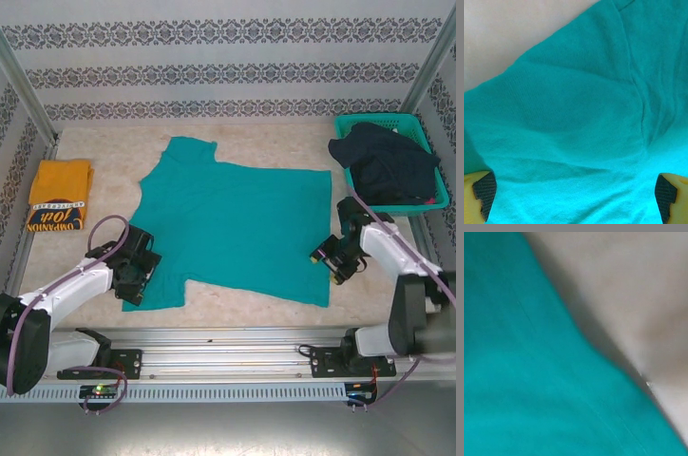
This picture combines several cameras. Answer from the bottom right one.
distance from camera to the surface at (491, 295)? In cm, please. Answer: Its depth is about 10.7 centimetres.
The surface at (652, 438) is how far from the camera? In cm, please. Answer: Its depth is about 12.3 centimetres.
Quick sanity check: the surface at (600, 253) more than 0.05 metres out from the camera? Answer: Yep
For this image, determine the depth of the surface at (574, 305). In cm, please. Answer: Somewhere near 10.5 centimetres.
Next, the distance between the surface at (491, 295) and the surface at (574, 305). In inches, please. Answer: That's roughly 1.0 inches.
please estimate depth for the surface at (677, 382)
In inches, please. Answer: 4.4 inches from the camera.
